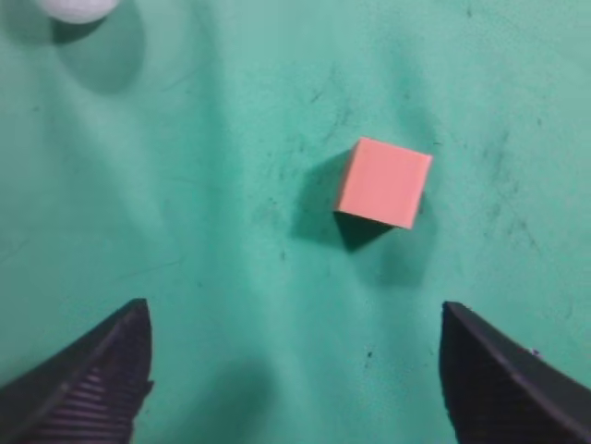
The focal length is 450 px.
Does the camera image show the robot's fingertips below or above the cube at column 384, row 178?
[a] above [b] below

b

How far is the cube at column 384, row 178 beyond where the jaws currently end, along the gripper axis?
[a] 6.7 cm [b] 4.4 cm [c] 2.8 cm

a

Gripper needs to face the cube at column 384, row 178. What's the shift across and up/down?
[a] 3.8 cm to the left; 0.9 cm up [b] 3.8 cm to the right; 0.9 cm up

b

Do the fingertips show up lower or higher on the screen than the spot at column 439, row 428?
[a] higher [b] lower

a

